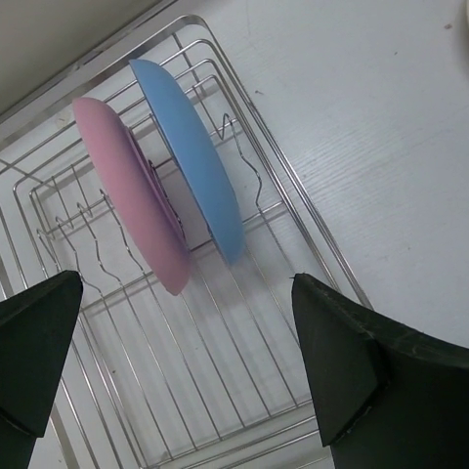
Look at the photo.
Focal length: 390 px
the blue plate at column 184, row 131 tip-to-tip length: 161 mm
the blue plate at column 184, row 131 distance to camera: 256 mm
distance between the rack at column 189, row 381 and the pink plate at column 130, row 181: 267 mm
